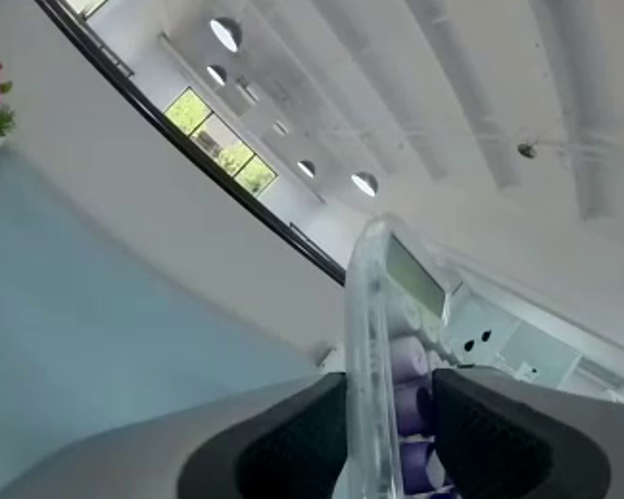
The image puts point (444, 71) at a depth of 2.69 m.
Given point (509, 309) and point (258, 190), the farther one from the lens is point (258, 190).
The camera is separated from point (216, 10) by 4.29 m.
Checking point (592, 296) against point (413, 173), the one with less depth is point (592, 296).
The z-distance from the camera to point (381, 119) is 4.33 m.
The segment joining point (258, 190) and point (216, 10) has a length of 3.74 m.
